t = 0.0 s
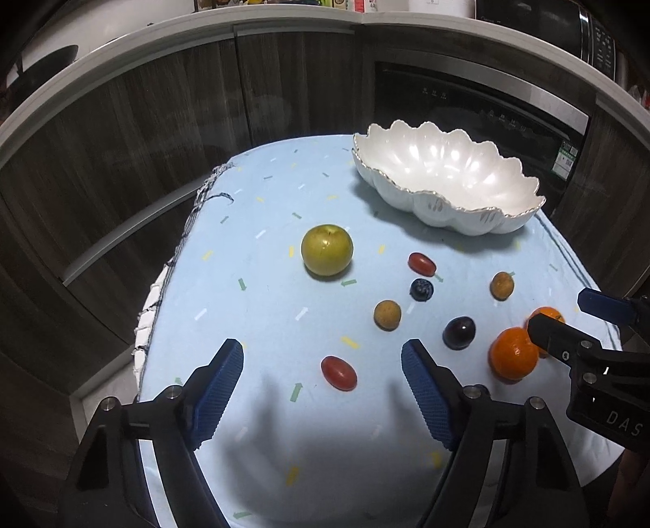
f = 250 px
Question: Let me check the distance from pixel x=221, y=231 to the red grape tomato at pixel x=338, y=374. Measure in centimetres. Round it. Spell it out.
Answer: Twenty-two centimetres

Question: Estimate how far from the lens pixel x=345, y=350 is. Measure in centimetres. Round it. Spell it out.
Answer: Nineteen centimetres

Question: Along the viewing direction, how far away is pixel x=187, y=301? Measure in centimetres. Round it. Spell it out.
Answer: Twenty-two centimetres

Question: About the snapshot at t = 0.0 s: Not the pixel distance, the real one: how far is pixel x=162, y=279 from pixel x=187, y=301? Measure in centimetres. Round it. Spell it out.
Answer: Six centimetres

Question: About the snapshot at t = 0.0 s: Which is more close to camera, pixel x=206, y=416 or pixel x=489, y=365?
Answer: Pixel x=206, y=416

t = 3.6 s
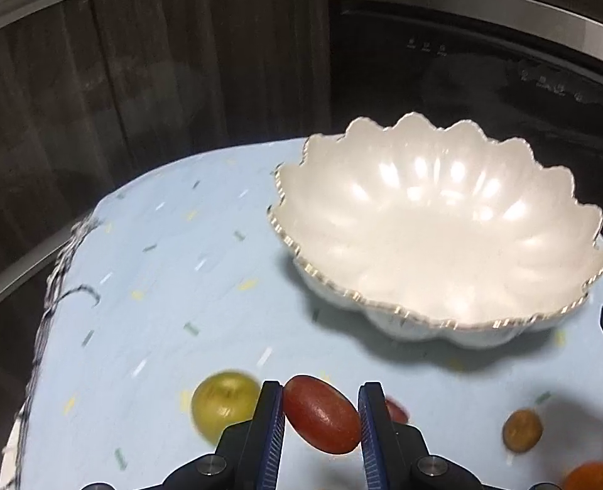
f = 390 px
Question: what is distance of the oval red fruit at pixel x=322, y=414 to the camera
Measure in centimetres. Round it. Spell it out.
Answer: Ten centimetres

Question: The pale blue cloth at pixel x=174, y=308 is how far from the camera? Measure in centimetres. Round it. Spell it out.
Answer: Thirty centimetres

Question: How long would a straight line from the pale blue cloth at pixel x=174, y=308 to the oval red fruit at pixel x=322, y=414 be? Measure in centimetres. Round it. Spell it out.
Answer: Twenty-three centimetres

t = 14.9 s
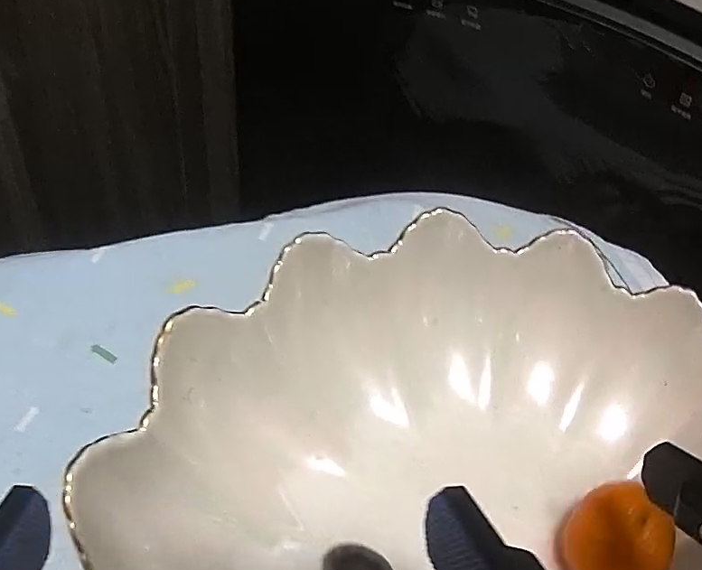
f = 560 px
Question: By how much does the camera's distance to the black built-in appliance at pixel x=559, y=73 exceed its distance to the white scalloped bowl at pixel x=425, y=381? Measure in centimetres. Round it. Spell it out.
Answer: Twelve centimetres

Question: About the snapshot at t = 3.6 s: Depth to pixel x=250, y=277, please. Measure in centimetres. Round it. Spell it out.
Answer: Thirty-three centimetres

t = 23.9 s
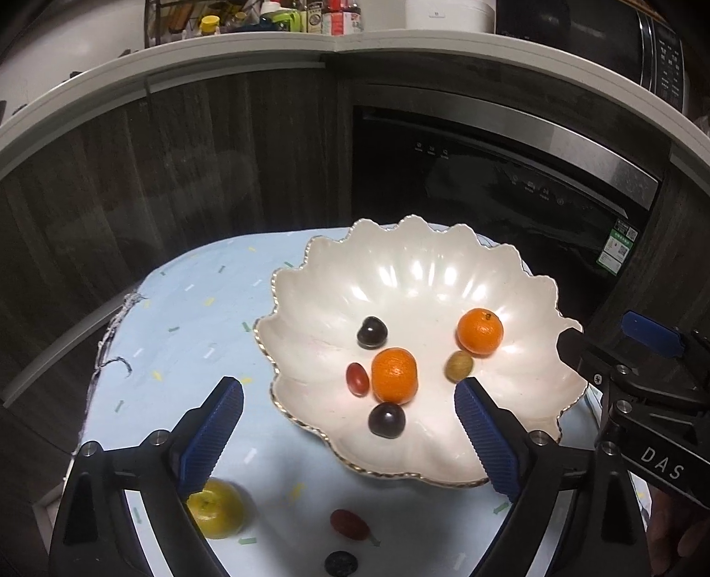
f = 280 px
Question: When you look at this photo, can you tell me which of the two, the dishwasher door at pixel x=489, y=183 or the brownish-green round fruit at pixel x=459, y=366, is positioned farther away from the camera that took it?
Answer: The dishwasher door

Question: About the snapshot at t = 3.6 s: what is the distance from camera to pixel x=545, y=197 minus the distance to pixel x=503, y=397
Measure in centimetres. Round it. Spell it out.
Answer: Ten centimetres

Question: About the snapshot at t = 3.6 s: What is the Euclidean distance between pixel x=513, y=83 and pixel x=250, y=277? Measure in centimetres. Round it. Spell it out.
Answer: Forty-five centimetres

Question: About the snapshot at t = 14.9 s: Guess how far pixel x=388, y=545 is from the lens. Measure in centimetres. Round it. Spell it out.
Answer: Nineteen centimetres

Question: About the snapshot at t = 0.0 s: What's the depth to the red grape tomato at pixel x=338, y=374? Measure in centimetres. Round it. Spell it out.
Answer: Sixteen centimetres

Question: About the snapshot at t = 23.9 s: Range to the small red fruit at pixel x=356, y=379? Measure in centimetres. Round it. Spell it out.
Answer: Twenty-two centimetres

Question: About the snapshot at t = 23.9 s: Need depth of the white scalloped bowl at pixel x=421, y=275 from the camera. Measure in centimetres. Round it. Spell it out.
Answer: Thirty-two centimetres

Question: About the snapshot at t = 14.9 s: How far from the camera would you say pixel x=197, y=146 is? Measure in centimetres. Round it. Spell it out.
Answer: Fifty-eight centimetres

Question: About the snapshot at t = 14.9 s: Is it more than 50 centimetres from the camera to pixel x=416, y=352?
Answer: No

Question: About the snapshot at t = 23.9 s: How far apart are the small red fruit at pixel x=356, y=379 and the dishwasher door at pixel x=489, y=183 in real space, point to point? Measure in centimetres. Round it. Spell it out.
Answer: Thirty-nine centimetres

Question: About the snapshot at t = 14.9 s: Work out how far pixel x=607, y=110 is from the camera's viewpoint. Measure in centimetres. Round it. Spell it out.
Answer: Thirty-five centimetres

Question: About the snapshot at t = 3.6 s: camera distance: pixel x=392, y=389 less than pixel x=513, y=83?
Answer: Yes

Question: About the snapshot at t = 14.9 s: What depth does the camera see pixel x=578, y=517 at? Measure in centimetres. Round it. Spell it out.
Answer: Nineteen centimetres

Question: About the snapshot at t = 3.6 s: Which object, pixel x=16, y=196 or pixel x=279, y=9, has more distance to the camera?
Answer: Pixel x=279, y=9

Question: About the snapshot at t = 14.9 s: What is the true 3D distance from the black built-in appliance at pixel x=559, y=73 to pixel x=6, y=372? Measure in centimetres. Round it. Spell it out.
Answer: Thirty-nine centimetres

